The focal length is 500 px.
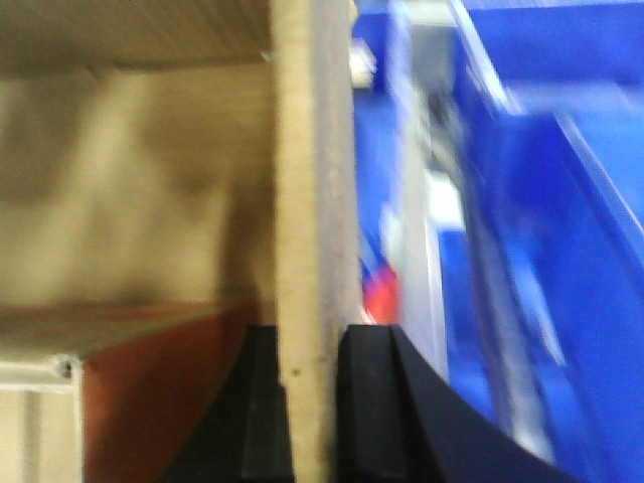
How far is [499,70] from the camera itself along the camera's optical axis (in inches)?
35.68

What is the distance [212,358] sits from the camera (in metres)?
0.241

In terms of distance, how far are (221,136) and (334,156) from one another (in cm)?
18.3

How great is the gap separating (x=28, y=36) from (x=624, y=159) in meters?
0.545

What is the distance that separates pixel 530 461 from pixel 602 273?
403 mm

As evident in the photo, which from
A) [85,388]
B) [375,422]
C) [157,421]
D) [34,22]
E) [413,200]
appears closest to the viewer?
[375,422]

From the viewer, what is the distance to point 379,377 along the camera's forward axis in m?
0.092

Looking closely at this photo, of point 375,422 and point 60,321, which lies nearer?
point 375,422

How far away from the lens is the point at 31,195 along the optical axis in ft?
0.961

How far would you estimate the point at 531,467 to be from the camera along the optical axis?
64 mm

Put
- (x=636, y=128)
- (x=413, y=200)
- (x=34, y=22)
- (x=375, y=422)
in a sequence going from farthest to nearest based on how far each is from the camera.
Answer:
(x=413, y=200), (x=636, y=128), (x=34, y=22), (x=375, y=422)

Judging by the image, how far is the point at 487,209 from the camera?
0.653m

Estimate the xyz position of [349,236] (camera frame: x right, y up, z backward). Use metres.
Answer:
(0.009, -0.004, -0.155)

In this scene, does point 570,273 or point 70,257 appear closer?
point 70,257

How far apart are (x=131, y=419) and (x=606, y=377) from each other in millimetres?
375

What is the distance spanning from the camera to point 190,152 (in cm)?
28.0

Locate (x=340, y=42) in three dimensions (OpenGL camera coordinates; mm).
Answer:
(6, 56, -154)

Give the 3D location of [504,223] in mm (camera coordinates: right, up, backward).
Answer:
(232, 1, -633)

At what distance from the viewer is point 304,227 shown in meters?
0.076

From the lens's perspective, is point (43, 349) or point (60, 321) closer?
point (43, 349)

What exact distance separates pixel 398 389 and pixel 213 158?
21.4 centimetres

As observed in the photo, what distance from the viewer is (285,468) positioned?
69mm

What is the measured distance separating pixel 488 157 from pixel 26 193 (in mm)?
506
